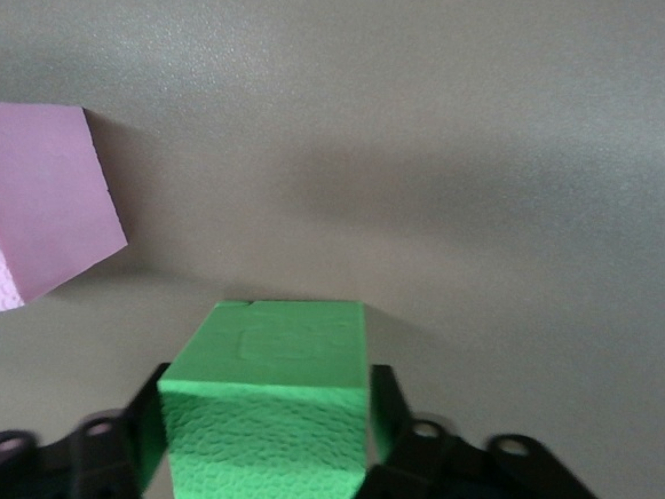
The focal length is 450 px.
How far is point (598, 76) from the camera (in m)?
0.150
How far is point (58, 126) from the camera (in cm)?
15.8
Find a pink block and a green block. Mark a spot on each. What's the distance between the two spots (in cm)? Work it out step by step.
Pink block: pixel (25, 218), depth ≈ 13.4 cm
Green block: pixel (264, 393), depth ≈ 12.4 cm
Offset in the image plane ≈ 8.8 cm
Depth offset = 13.4 - 12.4 = 1.0 cm
Straight-line distance = sqrt(offset in the image plane^2 + depth offset^2) = sqrt(8.8^2 + 1.0^2) = 8.9 cm
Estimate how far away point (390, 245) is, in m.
0.173
